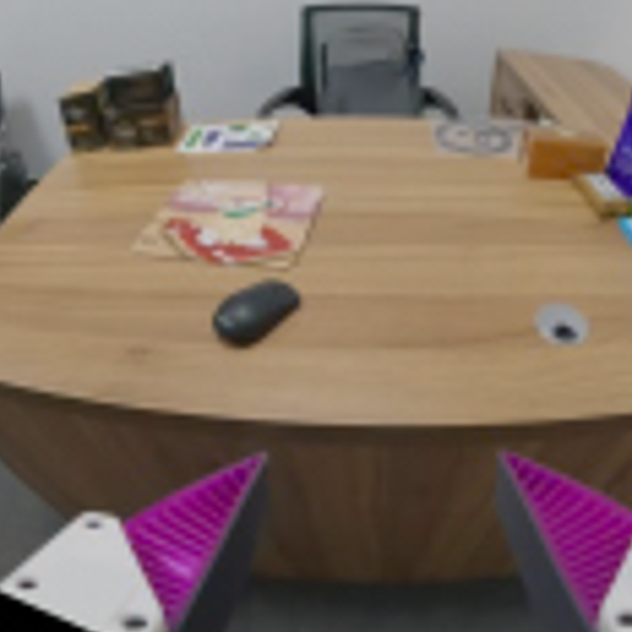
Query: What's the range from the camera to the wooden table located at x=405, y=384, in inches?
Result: 18.9 in.
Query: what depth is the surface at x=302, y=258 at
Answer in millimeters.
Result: 635 mm.
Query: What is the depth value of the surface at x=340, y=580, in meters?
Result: 0.958 m.
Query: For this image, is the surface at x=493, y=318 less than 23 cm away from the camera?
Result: No.
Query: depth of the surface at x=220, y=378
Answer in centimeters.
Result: 50.3 cm.
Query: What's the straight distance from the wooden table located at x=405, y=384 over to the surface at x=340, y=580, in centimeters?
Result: 71.3 cm.
